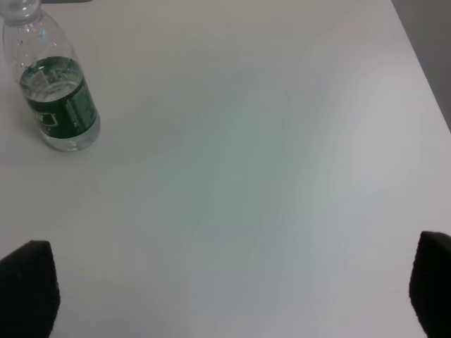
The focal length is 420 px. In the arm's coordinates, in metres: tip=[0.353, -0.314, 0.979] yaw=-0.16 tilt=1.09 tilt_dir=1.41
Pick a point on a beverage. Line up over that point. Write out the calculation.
Beverage: pixel (49, 84)
Where the gripper would land: below the picture
Error right in the picture ~ -0.146 m
Error up in the picture ~ 0.228 m
Picture right, in the arm's axes = (cos(yaw), sin(yaw)) = (cos(-0.16), sin(-0.16)) = (0.987, -0.159)
Picture up, in the arm's axes = (-sin(yaw), cos(yaw)) = (0.159, 0.987)
Move = error right * picture right + error up * picture up = -0.146 * (0.987, -0.159) + 0.228 * (0.159, 0.987) = (-0.108, 0.248) m
Target = tip + move = (0.353, -0.314) + (-0.108, 0.248) = (0.245, -0.066) m
Distance to move = sqrt((-0.108)**2 + 0.248**2) = 0.270 m
Already lined up (within 0.02 m)? 0.270 >= 0.02, so no
